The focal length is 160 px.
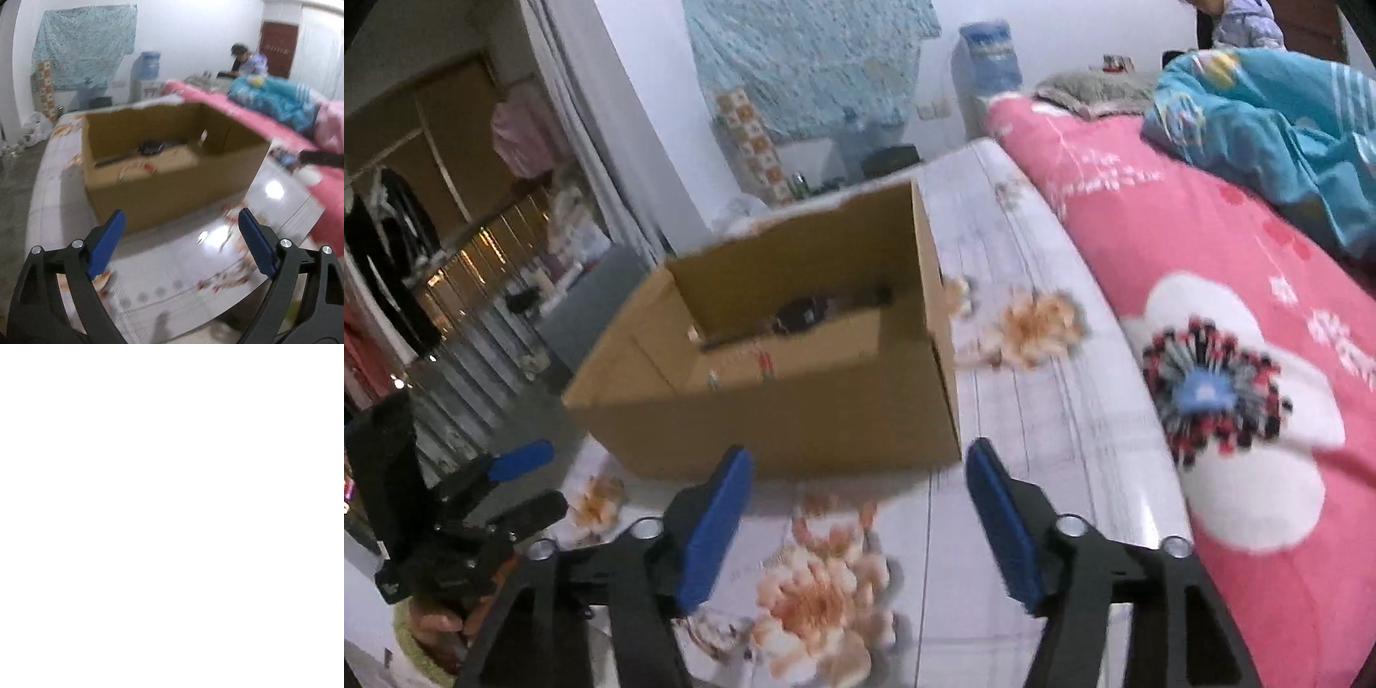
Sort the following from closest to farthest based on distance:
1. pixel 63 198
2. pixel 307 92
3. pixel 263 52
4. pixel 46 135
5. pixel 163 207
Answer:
pixel 163 207, pixel 63 198, pixel 307 92, pixel 46 135, pixel 263 52

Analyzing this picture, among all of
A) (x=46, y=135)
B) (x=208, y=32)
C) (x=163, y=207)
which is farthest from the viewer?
(x=208, y=32)

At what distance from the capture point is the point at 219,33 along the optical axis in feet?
5.744

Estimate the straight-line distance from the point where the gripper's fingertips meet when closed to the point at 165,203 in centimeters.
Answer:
7.5

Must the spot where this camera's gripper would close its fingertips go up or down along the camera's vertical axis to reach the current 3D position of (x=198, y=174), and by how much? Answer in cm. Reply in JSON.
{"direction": "up", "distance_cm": 3.0}

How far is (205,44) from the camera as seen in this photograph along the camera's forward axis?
181.0 centimetres

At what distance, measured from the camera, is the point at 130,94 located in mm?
1997

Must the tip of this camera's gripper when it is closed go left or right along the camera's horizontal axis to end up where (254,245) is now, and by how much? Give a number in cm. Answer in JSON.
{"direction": "right", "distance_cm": 4.0}

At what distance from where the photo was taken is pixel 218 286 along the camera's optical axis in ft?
0.555

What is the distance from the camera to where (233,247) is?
0.711 feet

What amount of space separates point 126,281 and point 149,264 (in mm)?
39

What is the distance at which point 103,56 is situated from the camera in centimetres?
149.8

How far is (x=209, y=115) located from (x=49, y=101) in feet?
6.423

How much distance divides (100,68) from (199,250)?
216.6cm

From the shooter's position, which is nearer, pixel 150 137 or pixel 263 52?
pixel 150 137

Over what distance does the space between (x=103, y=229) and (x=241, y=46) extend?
2.117 meters

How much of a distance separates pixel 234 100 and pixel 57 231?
891 millimetres

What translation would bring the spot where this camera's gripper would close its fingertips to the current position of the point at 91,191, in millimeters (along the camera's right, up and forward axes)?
(-82, 14, 5)

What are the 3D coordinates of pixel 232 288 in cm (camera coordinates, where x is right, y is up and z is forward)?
(7.7, -15.8, 16.6)

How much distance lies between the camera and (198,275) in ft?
0.597

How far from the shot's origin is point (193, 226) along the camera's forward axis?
9.61 inches

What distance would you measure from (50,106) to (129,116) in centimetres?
185.4

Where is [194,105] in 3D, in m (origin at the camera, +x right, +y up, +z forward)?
(0.056, 0.168, 0.384)

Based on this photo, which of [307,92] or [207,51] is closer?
[307,92]

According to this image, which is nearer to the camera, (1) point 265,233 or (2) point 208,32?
(1) point 265,233

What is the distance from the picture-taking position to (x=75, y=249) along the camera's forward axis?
0.214 feet

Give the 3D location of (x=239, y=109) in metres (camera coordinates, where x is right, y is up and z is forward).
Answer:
(0.317, 0.297, 0.679)
